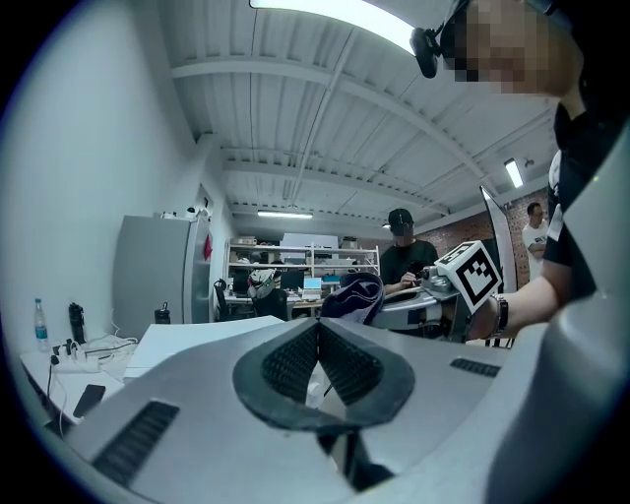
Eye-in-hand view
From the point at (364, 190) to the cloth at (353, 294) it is 2.81 metres.
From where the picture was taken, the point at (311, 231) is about 4.13 metres away.
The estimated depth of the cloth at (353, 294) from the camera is 0.18 metres.
